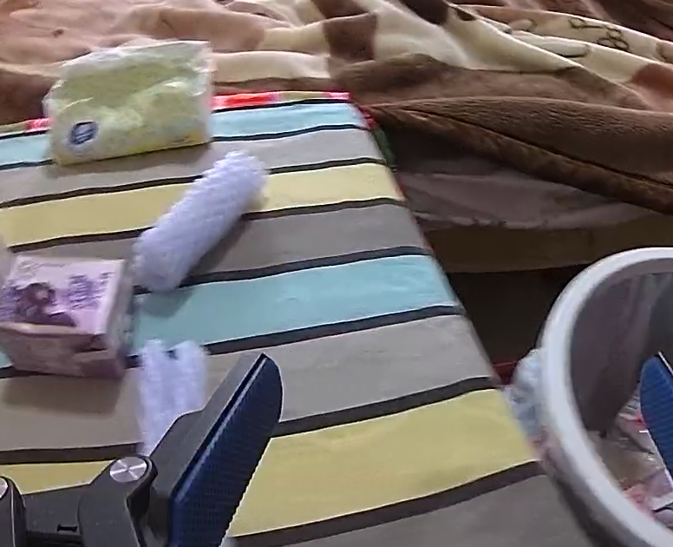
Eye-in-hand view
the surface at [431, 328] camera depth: 28 cm
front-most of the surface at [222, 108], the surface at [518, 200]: the surface at [222, 108]
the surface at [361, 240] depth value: 33 cm
